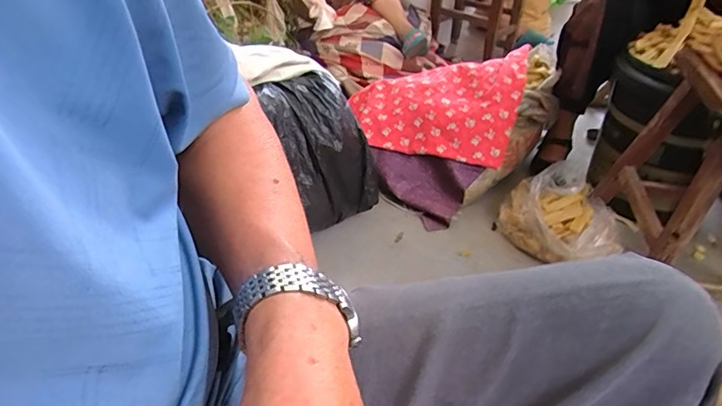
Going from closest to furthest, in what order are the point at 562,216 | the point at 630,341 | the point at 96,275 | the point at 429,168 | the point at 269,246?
1. the point at 96,275
2. the point at 269,246
3. the point at 630,341
4. the point at 562,216
5. the point at 429,168

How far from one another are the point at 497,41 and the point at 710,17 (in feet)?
3.484

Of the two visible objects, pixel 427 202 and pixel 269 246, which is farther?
pixel 427 202

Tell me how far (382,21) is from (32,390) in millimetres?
1665

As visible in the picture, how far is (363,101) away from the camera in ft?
4.232

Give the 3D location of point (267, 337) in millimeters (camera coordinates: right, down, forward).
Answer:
(-43, 62, 217)

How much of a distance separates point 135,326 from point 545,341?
0.256 metres

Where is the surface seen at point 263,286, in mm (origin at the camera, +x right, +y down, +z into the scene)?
(-49, 42, 236)

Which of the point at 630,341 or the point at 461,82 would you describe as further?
the point at 461,82

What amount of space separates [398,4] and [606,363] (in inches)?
65.14

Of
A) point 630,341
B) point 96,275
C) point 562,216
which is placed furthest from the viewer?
point 562,216

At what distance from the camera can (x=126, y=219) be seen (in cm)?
21.4

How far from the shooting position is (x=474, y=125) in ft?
3.664

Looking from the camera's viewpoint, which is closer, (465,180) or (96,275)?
(96,275)

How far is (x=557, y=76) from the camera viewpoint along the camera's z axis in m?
1.204

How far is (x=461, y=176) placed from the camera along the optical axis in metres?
1.132

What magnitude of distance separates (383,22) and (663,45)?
0.909m

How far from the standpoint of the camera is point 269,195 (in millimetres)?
285

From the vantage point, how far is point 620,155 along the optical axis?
110.0 centimetres

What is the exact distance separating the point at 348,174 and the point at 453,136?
278mm

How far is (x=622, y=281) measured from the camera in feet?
1.087

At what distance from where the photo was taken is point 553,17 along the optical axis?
7.367ft

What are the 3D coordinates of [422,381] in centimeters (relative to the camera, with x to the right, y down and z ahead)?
(4.1, 12.0, 31.4)
